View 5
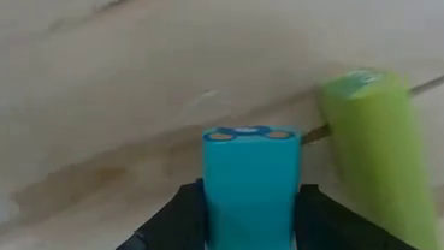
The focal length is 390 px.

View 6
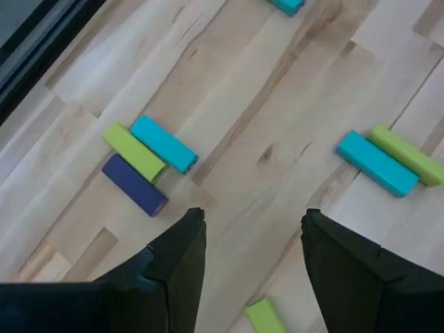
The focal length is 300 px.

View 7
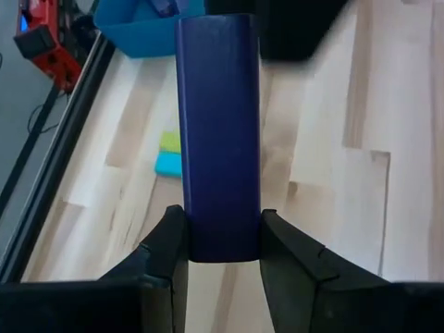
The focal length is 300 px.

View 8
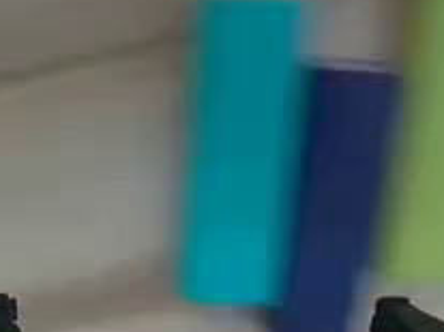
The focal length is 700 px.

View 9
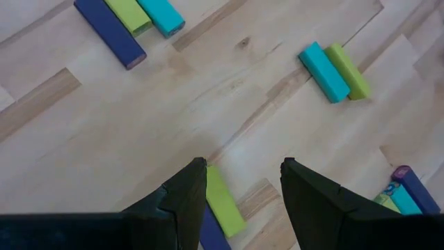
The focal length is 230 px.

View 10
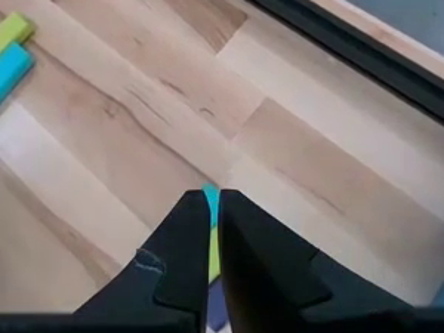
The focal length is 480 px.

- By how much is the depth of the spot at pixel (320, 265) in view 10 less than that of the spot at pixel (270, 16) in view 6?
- 26.3 centimeters.
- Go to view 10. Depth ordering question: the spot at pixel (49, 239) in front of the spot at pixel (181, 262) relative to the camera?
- No.
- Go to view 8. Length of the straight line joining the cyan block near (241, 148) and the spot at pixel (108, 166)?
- 3.5 centimeters.
